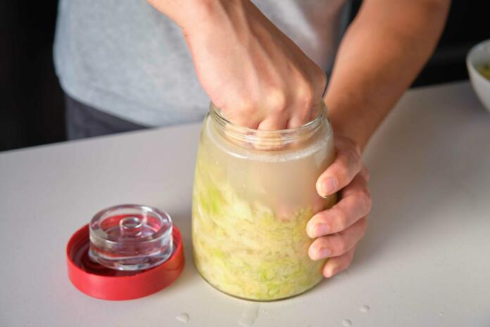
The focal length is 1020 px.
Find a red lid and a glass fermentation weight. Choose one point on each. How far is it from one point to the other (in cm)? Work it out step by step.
Red lid: pixel (120, 279), depth ~ 81.6 cm
Glass fermentation weight: pixel (130, 237), depth ~ 85.2 cm
Offset across the image ~ 3.1 cm
Depth offset = 85.2 - 81.6 = 3.6 cm
Total distance = sqrt(offset across the image**2 + depth offset**2) = sqrt(3.1**2 + 3.6**2) = 4.8 cm
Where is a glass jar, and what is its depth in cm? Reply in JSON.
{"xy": [258, 206], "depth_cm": 79.6}
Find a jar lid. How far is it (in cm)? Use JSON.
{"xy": [125, 254], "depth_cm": 82.7}
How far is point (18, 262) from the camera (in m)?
0.861
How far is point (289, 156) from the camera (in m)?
0.790
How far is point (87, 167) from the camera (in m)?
0.988
